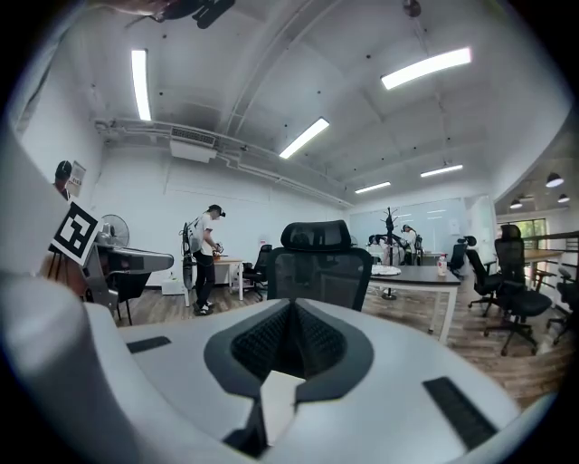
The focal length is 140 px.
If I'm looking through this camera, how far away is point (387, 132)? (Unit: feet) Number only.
8.0
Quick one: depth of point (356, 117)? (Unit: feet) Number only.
7.3
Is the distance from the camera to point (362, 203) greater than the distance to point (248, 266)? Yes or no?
yes
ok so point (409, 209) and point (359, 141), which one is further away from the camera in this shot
point (409, 209)
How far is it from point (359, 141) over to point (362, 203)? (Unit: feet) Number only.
8.7
